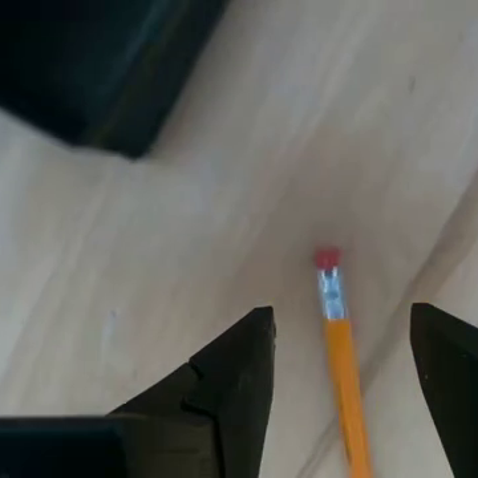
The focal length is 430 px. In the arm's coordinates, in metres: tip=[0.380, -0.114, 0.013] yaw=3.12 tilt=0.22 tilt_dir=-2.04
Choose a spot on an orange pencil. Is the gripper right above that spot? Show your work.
Orange pencil: at (339, 327)
Where the gripper would land: (329, 300)
Gap right in the image ~ 0.003 m
Gap up in the image ~ -0.008 m
Image right, in the arm's axes = (cos(yaw), sin(yaw)) = (cos(3.12), sin(3.12)) = (-1.000, 0.022)
Image up, in the arm's axes = (-sin(yaw), cos(yaw)) = (-0.022, -1.000)
Move = gap right * image right + gap up * image up = 0.003 * (-1.000, 0.022) + (-0.008) * (-0.022, -1.000) = (-0.003, 0.008) m
New position = tip + move = (0.380, -0.114) + (-0.003, 0.008) = (0.377, -0.106) m
Length of the move = sqrt((-0.003)**2 + 0.008**2) = 0.009 m
Lined up (within 0.02 m)? 0.009 < 0.02, so yes
